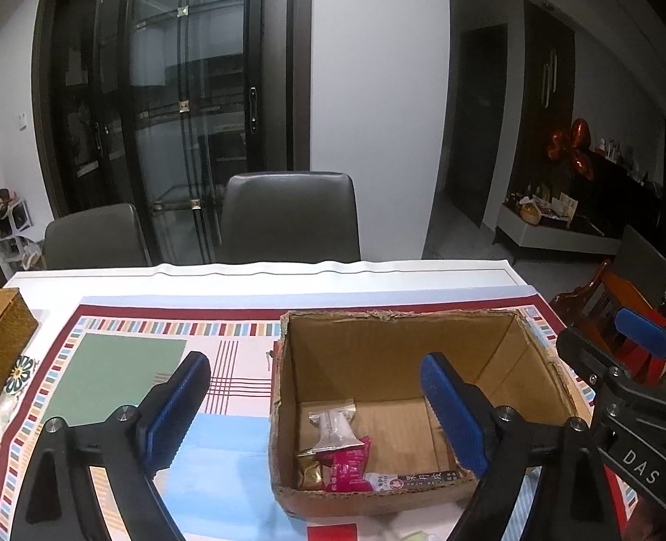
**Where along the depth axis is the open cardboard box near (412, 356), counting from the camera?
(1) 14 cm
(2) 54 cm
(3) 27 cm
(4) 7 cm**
(3)

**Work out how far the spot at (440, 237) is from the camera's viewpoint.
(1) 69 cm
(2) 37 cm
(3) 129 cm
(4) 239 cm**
(4)

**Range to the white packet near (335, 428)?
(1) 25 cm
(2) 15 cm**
(1)

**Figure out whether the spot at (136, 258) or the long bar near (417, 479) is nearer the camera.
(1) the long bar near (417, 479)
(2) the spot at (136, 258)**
(1)

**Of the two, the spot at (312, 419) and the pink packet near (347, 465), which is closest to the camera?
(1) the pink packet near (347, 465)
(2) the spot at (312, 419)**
(1)

